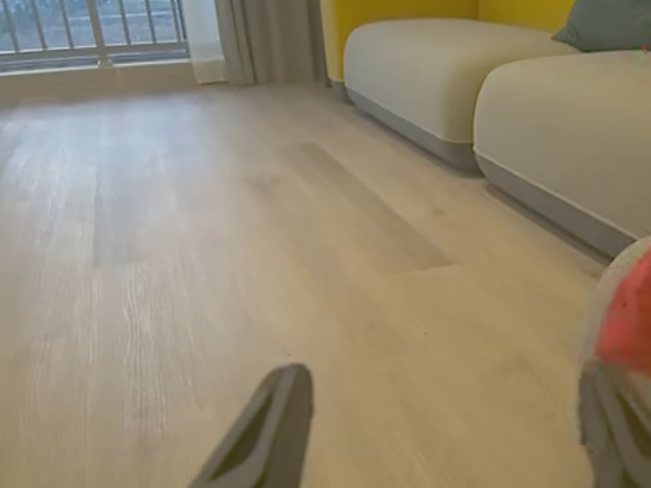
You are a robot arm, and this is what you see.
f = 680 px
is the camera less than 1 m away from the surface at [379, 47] No.
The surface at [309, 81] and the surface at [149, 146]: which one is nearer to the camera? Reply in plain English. It looks like the surface at [149, 146] is nearer.
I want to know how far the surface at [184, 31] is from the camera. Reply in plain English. Around 3.9 m.
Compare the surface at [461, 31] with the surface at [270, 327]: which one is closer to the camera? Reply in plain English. The surface at [270, 327], I think.
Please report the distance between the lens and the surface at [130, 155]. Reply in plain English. Depth: 2.5 m.
